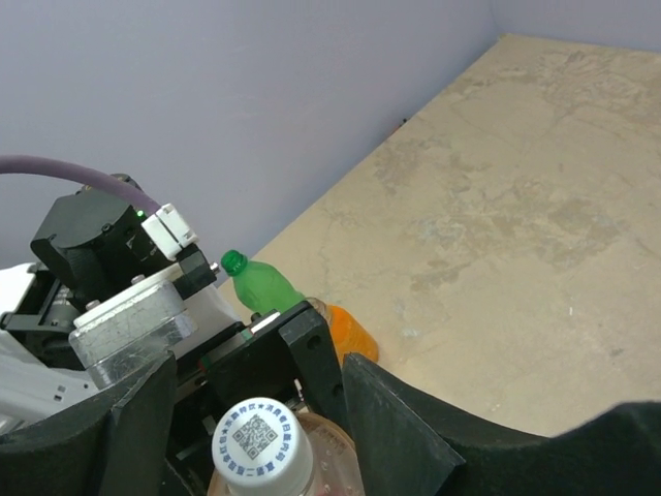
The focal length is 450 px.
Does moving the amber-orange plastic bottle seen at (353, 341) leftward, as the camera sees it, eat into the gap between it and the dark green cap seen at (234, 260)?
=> Yes
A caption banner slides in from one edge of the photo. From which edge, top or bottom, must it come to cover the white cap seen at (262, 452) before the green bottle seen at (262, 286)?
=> Bottom
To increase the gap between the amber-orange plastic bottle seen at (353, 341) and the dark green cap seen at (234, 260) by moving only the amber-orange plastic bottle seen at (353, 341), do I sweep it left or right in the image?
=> Right
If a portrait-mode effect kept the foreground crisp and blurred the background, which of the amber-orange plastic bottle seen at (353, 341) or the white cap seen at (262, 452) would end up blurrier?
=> The amber-orange plastic bottle
